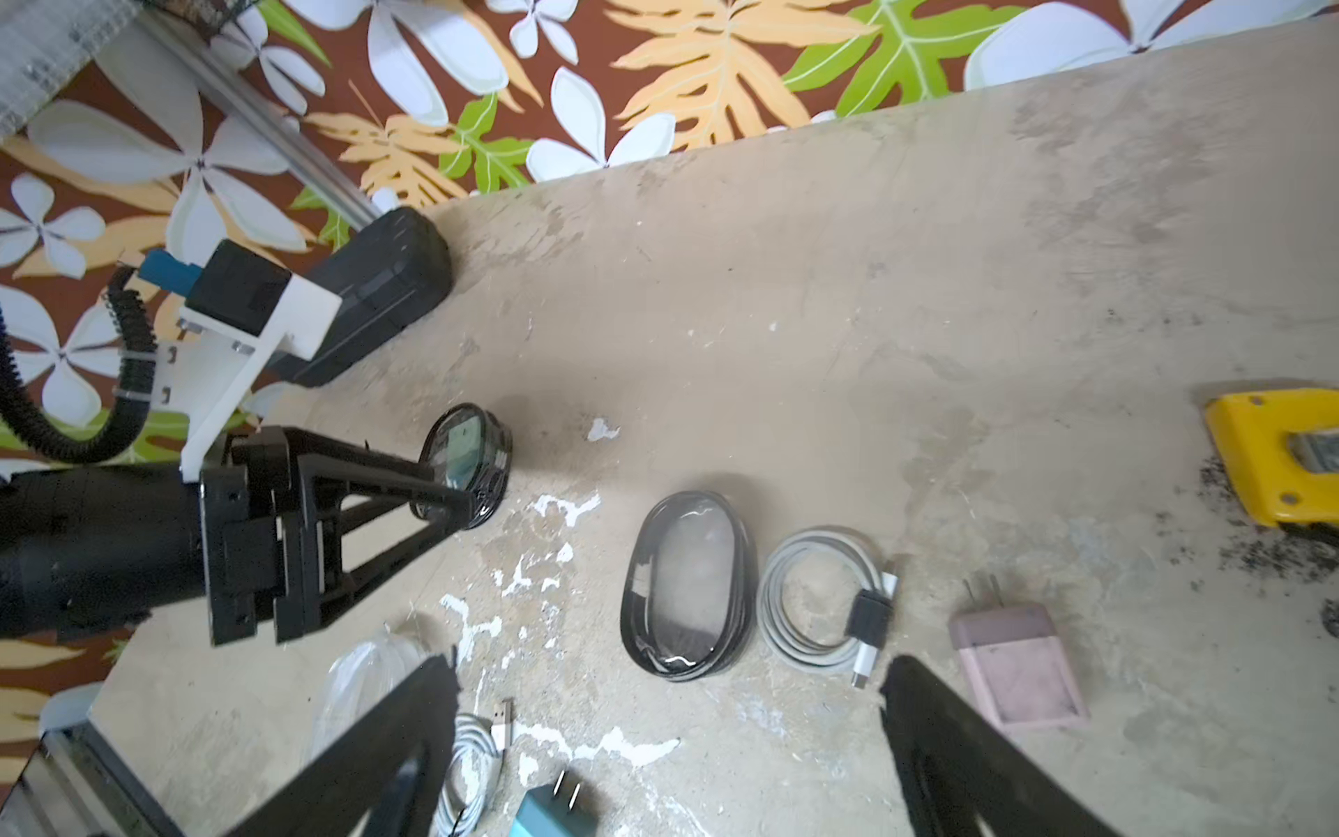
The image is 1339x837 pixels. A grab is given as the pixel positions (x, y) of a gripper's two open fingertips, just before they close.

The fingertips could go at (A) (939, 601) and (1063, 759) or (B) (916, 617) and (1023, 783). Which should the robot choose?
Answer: A

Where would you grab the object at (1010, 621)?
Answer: [[933, 670], [1084, 664]]

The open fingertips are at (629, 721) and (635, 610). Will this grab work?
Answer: No

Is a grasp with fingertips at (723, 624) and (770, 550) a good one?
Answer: No

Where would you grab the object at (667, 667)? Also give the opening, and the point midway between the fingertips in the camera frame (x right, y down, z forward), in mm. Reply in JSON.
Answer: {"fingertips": [[725, 585], [769, 595]], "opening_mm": 28, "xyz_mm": [50, 100, 292]}

